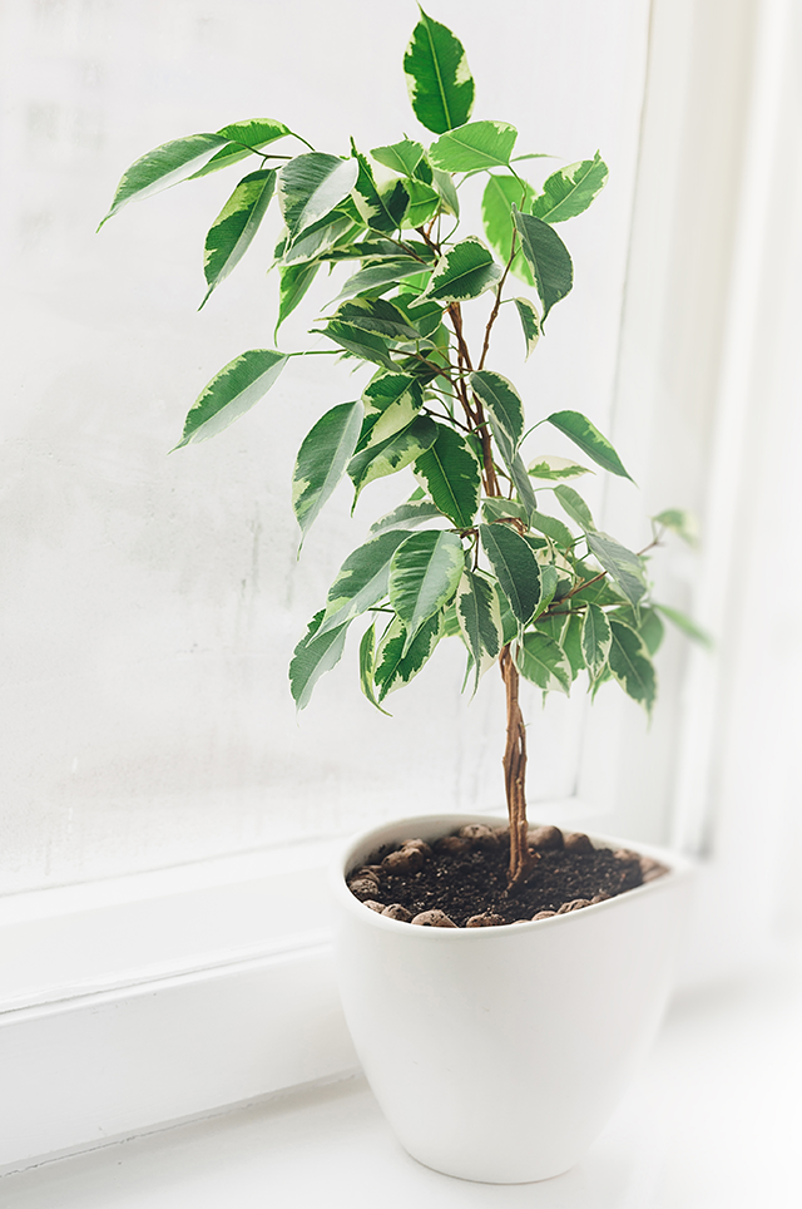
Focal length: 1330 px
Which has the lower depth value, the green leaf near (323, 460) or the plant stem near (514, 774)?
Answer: green leaf
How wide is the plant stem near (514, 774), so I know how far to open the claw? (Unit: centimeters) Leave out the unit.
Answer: 1.0
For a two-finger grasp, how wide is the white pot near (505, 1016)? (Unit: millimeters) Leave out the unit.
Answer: 166
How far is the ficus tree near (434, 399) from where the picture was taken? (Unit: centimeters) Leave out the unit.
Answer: 60.1
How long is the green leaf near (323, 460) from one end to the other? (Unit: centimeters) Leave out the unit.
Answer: 6.0
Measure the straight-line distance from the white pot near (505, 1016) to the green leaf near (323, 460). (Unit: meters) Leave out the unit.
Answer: 0.252
